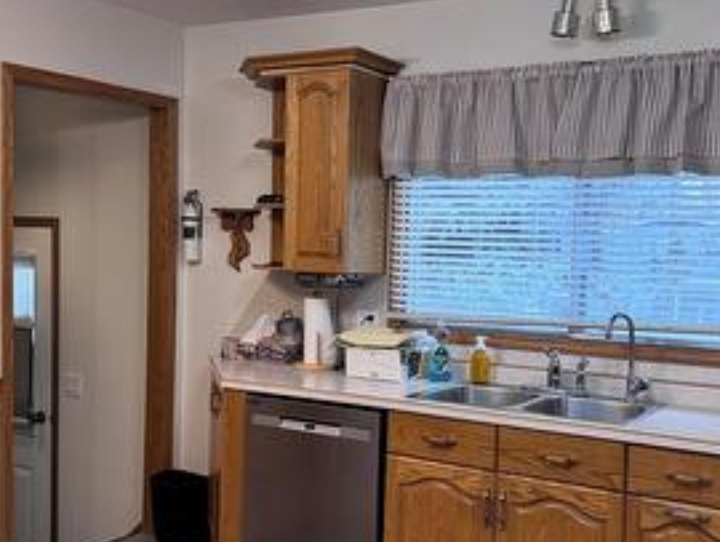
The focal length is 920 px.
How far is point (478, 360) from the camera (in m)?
3.605
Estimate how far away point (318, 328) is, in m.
3.865
